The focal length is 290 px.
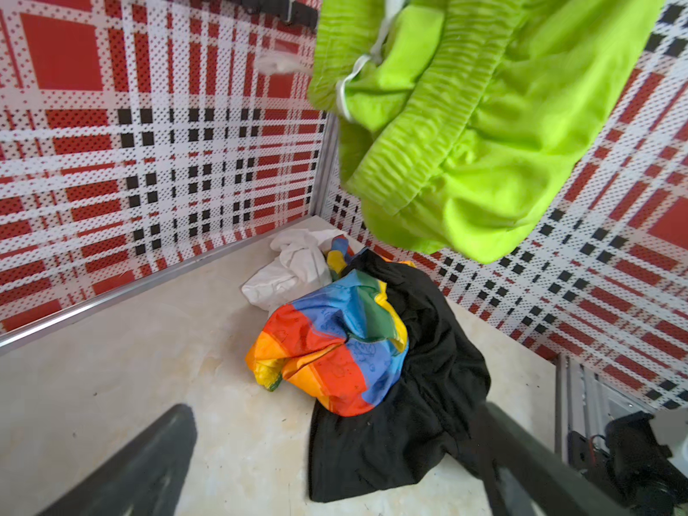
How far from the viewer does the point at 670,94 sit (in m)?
0.481

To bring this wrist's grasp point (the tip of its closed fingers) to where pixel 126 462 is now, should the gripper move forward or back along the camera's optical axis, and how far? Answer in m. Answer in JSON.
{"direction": "back", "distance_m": 0.026}

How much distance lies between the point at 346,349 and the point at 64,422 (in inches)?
14.18

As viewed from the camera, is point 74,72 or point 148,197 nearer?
point 74,72

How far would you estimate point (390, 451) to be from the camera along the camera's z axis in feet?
1.364

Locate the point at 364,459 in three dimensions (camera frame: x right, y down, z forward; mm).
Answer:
(27, 259, 402)

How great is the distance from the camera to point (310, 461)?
38.6 centimetres

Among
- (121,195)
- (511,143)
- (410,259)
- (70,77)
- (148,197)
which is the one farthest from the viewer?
(410,259)

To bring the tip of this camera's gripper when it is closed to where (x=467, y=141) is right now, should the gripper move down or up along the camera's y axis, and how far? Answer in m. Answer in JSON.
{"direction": "up", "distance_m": 0.113}

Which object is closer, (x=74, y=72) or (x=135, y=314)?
(x=74, y=72)

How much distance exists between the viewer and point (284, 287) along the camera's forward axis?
55.8 centimetres

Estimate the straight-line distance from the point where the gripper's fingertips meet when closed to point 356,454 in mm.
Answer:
371

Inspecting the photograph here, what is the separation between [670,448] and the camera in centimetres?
34.3

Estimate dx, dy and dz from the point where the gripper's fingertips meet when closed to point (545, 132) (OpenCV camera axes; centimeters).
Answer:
(11.2, -11.3, 6.4)

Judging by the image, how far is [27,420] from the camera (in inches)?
13.13

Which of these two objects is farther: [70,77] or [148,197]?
[148,197]

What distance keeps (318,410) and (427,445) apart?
6.34 inches

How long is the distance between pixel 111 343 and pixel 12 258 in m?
0.170

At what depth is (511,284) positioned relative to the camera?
0.710 m

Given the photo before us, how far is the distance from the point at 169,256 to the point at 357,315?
1.432 ft

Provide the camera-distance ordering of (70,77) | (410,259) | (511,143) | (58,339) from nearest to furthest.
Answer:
(511,143)
(70,77)
(58,339)
(410,259)

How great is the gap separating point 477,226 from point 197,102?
1.674ft

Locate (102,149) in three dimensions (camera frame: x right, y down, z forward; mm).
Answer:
(-358, -150, 410)

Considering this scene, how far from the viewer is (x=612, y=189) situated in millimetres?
557

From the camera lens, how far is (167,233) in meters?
0.576

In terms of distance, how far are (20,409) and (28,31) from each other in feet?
1.340

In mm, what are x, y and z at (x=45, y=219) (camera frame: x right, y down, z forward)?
(-430, -52, 397)
